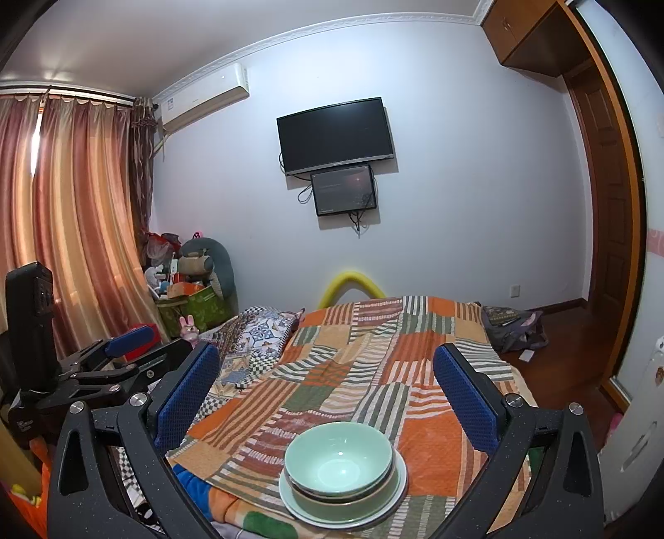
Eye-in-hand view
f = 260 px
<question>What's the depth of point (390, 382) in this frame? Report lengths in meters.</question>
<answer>0.542</answer>
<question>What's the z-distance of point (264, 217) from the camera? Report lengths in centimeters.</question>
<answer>179.0</answer>
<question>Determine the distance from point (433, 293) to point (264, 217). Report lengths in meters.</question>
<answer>1.313</answer>
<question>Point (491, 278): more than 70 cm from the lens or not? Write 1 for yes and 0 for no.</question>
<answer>1</answer>
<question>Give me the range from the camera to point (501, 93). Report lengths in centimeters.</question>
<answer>118.6</answer>
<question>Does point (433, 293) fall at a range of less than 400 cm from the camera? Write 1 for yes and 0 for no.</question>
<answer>1</answer>
